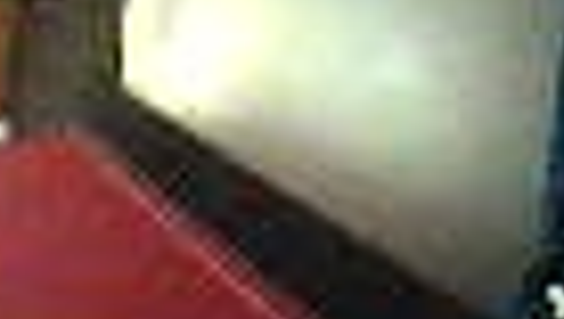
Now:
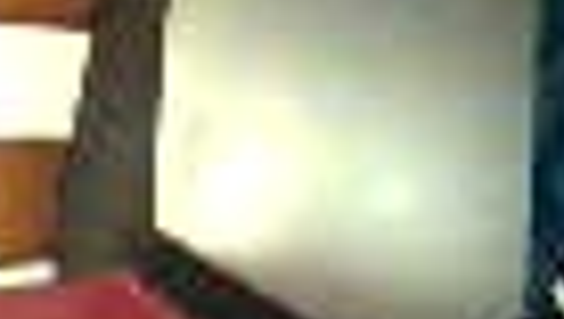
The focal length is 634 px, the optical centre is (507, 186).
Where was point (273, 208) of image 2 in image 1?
[256, 76]
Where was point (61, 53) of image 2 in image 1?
out of view
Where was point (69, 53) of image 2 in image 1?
out of view
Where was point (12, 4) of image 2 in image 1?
out of view
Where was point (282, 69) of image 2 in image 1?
out of view
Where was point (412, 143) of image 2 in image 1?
[423, 17]
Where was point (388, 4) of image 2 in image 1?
out of view
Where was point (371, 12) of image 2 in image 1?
out of view
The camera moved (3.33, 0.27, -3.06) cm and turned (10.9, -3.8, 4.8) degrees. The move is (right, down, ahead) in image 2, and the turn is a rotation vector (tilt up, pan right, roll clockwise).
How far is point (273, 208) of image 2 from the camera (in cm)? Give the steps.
In image 1: (256, 76)
Lens distortion: too large to triangulate
Estimated depth ≈ 53.8 cm
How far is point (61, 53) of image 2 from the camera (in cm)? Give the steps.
In image 1: out of view, so can't triangulate
Estimated depth ≈ 305.3 cm
